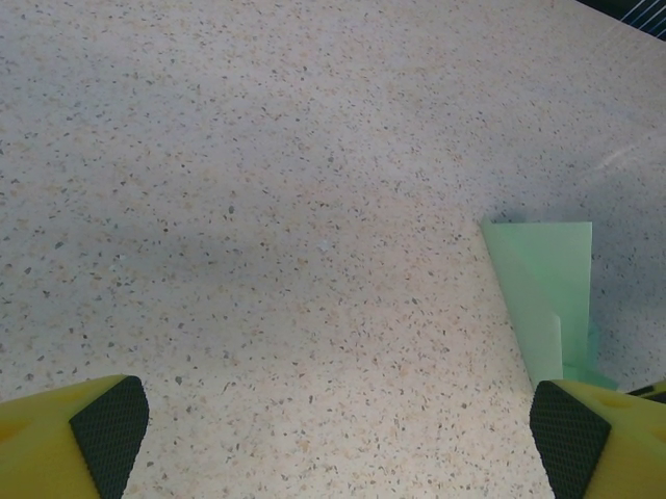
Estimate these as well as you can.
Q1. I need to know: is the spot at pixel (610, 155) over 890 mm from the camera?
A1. no

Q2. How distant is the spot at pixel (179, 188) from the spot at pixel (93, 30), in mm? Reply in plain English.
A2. They're about 130 mm apart.

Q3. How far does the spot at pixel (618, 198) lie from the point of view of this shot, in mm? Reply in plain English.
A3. 404 mm, roughly.

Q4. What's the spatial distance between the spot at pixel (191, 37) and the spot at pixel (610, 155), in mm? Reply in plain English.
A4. Roughly 424 mm in a straight line.

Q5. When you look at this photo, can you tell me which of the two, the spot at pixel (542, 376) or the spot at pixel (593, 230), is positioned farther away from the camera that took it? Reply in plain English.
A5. The spot at pixel (593, 230) sits farther back.

